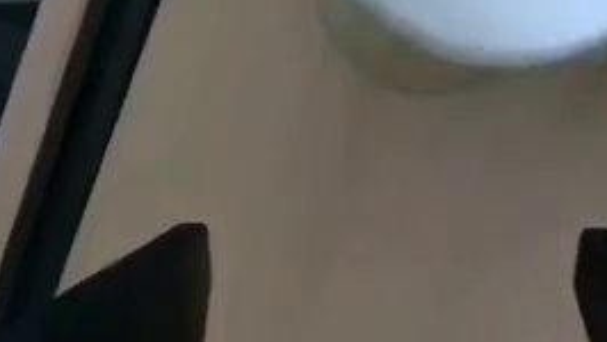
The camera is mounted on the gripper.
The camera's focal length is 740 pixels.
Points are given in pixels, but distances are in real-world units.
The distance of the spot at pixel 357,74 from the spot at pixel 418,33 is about 9.6 cm.
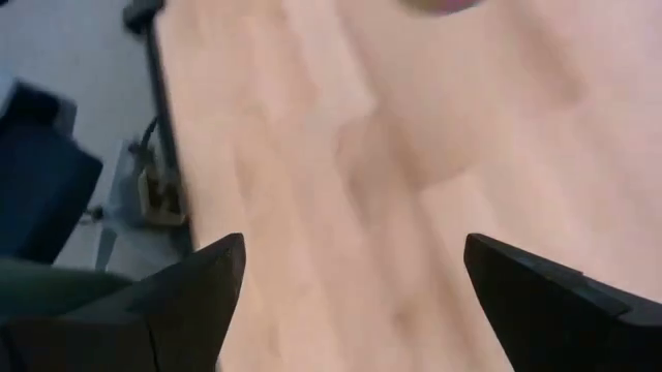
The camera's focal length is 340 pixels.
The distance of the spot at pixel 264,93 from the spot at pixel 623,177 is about 28.5 cm.
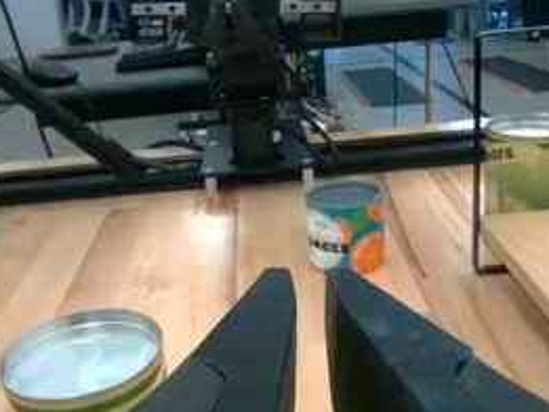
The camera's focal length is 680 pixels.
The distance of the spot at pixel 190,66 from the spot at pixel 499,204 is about 71.3 cm.
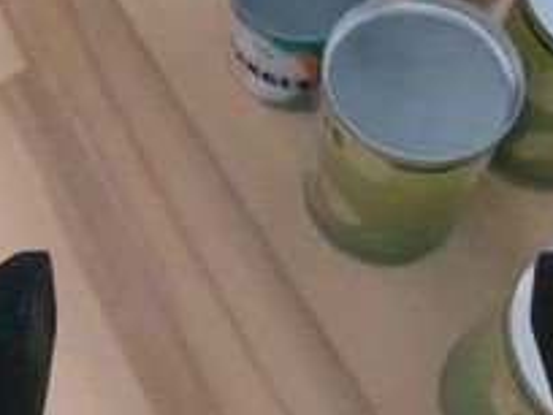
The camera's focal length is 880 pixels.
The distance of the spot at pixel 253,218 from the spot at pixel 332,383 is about 8.2 cm.
